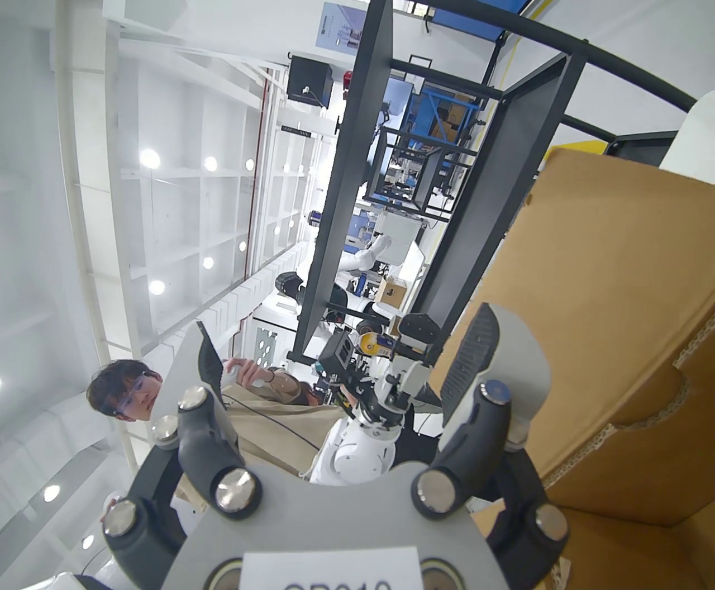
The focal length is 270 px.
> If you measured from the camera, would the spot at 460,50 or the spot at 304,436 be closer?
The spot at 304,436.
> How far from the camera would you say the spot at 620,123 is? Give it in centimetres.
110.8 cm.
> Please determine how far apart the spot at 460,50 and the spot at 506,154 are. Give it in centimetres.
370.8 cm.
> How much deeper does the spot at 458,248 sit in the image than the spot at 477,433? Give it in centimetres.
64.7 cm.
